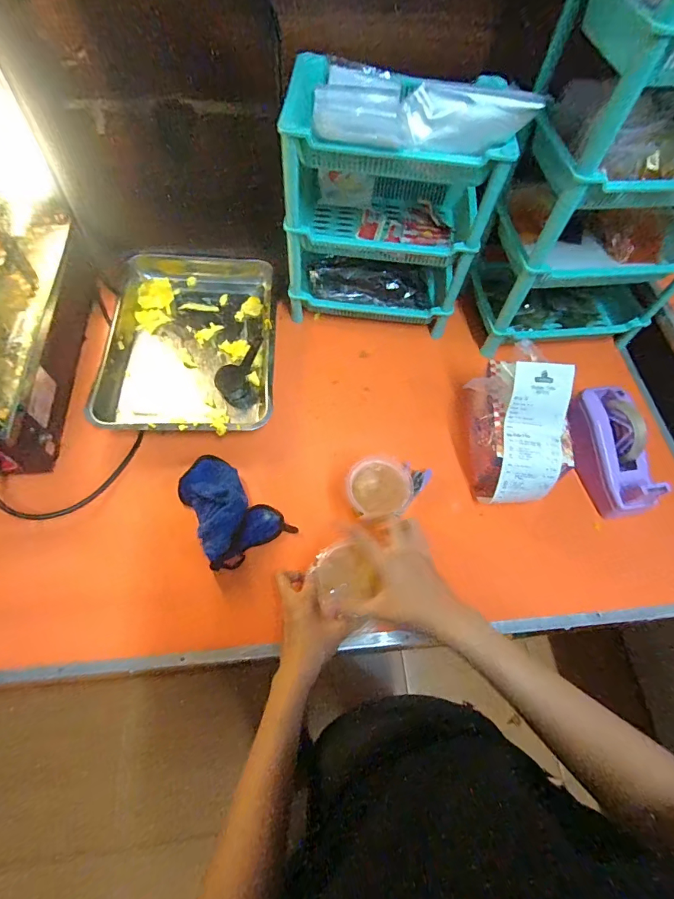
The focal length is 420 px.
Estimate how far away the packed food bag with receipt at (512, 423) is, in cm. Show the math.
Edges: (520, 342), (519, 503)
Physical size ≈ 24.0 cm
Size in pixels = √((520 − 519)² + (503 − 342)²) = 161 px
Distance = focal length × physical size ÷ size in pixels = 420 × 24.0 ÷ 161 = 62.6 cm
